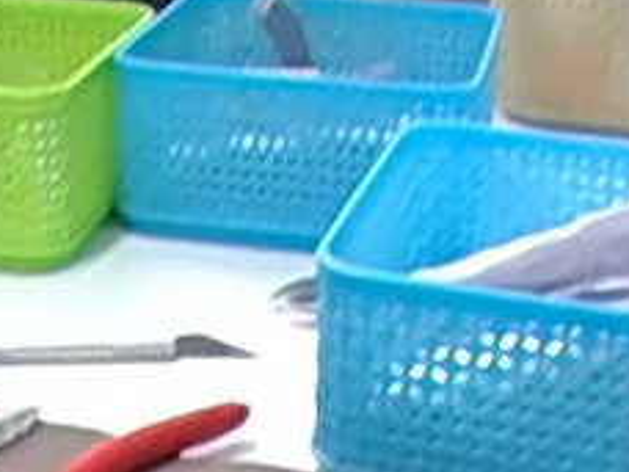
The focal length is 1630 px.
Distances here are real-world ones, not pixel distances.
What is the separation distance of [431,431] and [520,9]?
1.098 ft

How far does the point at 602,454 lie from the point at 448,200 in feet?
0.446

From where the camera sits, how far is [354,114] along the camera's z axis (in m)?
0.553

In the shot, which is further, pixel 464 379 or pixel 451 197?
pixel 451 197

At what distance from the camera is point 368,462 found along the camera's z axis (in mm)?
413

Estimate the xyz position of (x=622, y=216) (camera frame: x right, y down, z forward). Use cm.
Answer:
(8.0, -0.5, 42.3)

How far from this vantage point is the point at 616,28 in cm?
69.5

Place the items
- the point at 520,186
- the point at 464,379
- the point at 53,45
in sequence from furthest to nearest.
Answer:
the point at 53,45
the point at 520,186
the point at 464,379

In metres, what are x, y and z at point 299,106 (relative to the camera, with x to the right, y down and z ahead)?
(-0.005, -0.044, 0.554)

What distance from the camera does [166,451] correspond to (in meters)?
0.435

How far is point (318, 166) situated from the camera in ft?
1.839

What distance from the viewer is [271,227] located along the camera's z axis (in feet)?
1.864

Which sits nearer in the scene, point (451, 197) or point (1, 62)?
point (451, 197)

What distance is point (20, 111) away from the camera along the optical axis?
526mm

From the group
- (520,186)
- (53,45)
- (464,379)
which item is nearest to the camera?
(464,379)

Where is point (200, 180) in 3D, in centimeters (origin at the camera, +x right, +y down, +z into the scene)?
(-4.0, -1.9, 56.8)

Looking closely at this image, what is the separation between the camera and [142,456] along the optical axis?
0.432 meters

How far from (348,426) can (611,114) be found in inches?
13.56

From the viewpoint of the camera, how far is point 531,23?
70.4cm

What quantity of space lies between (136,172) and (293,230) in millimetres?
59

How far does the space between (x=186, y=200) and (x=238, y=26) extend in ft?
0.351

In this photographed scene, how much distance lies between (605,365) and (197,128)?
0.710 ft
